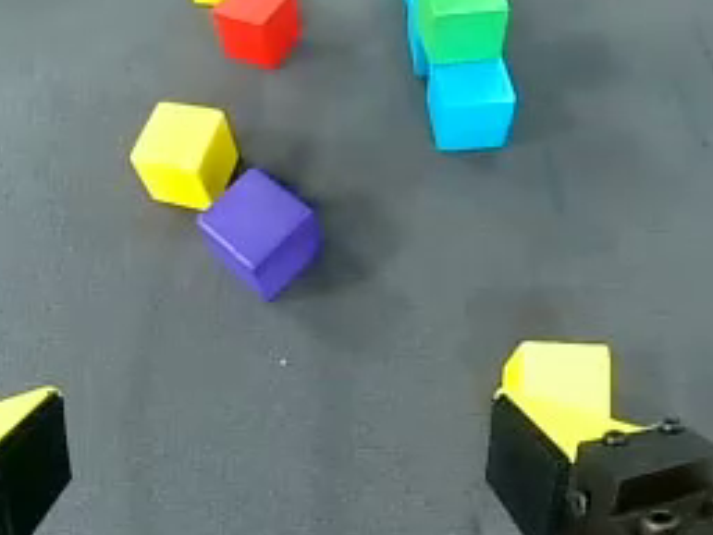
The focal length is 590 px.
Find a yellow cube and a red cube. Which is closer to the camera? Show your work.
Yellow cube: at (184, 156), depth: about 21.7 cm
Red cube: at (259, 18), depth: about 25.7 cm
Compare the depths: 21.7 < 25.7
Closer to the camera: yellow cube
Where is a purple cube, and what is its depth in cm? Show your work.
Position in the image: (259, 225)
Edges: (228, 264), (295, 198)
Span in the image = sqrt((295 - 228)^2 + (264 - 198)^2) = 94 px
True span: about 3.2 cm
Depth = focal length * true span / span in the image = 590 * 3.2 / 94 = 20.1 cm
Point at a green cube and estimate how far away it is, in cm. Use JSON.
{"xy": [461, 6], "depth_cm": 20.4}
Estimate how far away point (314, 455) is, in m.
0.183
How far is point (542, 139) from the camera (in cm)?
23.9
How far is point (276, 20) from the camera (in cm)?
26.3
